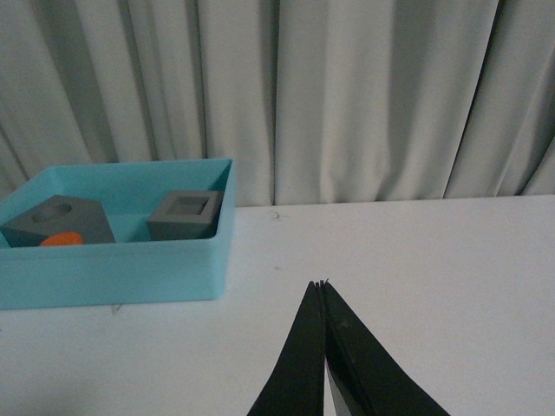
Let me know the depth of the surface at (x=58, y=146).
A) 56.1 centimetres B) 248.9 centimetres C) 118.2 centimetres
A

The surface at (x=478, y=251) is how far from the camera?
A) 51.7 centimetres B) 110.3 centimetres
A

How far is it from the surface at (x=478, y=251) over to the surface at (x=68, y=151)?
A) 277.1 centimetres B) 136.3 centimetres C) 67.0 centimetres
C

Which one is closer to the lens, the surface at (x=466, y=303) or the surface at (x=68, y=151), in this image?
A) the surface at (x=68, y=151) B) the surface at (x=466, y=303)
B

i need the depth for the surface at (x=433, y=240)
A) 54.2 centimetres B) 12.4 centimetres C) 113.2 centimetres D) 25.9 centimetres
A

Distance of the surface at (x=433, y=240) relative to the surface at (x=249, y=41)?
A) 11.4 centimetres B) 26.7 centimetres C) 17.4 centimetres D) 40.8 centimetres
D

